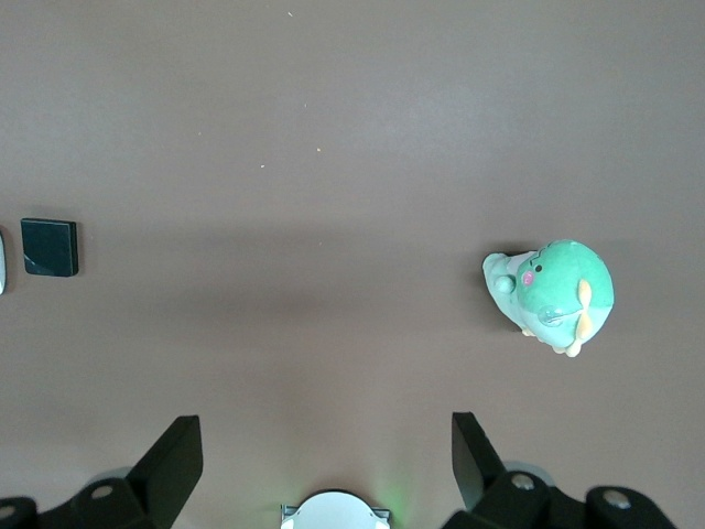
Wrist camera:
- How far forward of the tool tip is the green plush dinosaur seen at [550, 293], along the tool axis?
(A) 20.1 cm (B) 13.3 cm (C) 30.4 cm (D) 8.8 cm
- (C) 30.4 cm
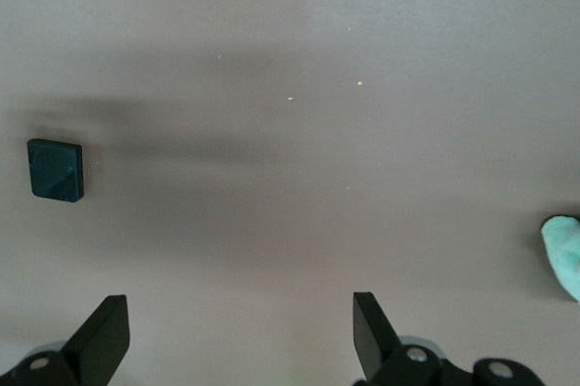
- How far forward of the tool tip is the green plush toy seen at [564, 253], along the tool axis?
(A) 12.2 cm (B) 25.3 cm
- (B) 25.3 cm
